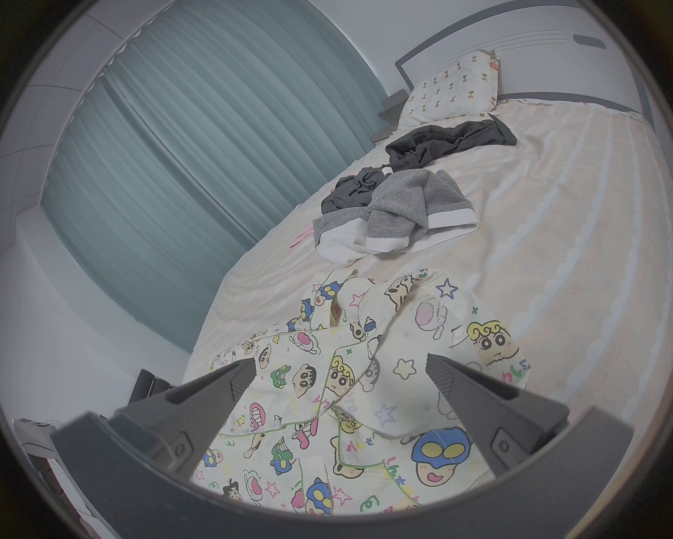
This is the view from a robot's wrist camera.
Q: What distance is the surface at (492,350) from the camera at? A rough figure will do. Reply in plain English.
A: Depth: 5 inches.
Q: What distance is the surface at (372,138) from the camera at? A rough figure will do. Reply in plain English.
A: Depth: 54 inches.
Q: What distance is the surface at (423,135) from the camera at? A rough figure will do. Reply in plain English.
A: Depth: 15 inches.
